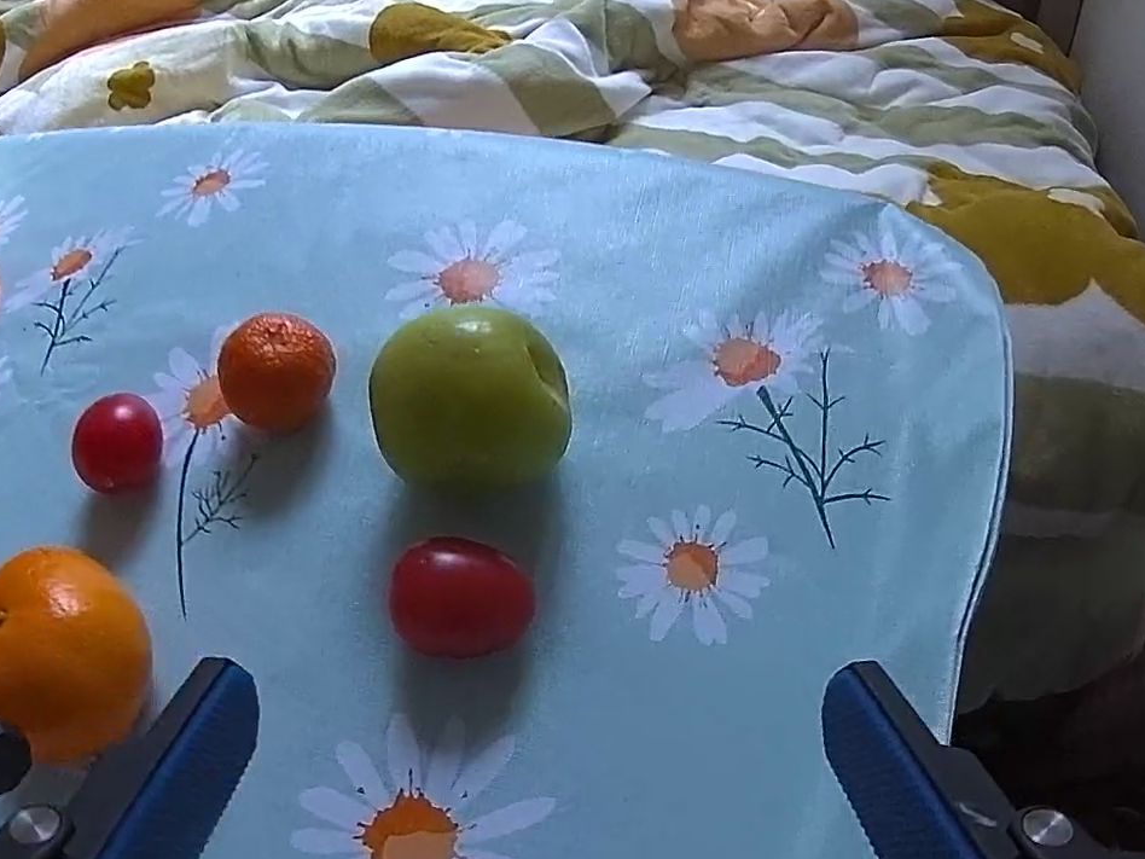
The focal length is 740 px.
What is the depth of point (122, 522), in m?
0.212
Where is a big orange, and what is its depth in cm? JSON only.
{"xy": [52, 654], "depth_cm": 14.5}
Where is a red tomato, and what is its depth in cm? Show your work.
Location: (461, 599)
Endpoints: (389, 596), (534, 596)
Apparent span = 534 − 389 = 145 px
Actual span ≈ 3.5 cm
Distance = focal length × actual span ÷ apparent span = 740 × 3.5 ÷ 145 = 17.9 cm
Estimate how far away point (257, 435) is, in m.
0.226
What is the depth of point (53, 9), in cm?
69.5
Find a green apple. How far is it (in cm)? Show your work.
Location: (469, 387)
Endpoints: (370, 396), (568, 396)
Apparent span = 568 − 370 = 198 px
Actual span ≈ 5.0 cm
Distance = focal length × actual span ÷ apparent span = 740 × 5.0 ÷ 198 = 18.7 cm
